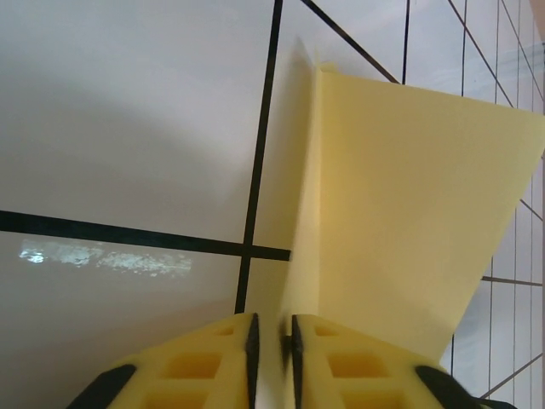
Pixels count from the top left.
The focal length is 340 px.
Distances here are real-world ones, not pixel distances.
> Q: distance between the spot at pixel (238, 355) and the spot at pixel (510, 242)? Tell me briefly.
Somewhere around 40.7 centimetres.
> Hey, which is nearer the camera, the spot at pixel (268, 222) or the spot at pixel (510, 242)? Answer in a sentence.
I'd say the spot at pixel (268, 222).
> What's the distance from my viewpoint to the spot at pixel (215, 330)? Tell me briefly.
Approximately 8.1 centimetres.
